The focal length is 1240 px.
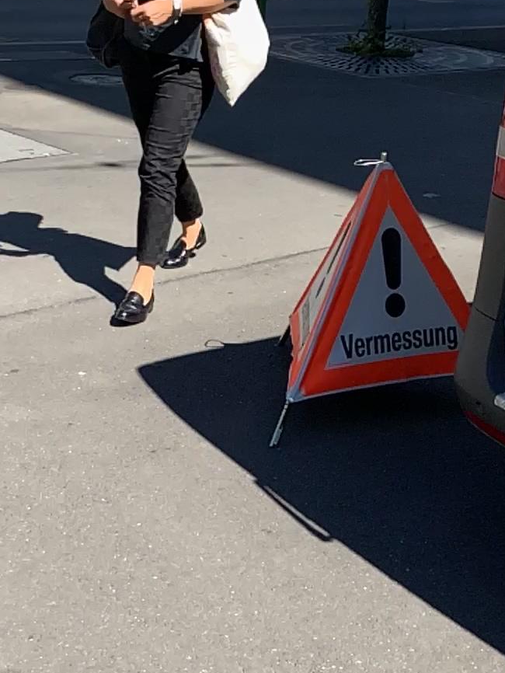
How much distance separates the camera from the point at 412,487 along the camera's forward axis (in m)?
3.12

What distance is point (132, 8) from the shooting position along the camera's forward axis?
416 cm

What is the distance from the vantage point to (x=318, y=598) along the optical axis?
8.44ft

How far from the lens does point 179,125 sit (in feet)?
13.6

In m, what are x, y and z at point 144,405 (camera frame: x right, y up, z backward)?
(-0.30, -0.19, -3.44)

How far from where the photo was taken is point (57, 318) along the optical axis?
408 cm

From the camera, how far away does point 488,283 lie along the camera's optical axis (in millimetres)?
2684

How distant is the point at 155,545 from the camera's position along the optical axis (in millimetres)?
2726

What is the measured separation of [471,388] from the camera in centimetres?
268

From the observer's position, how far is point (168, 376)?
3663mm
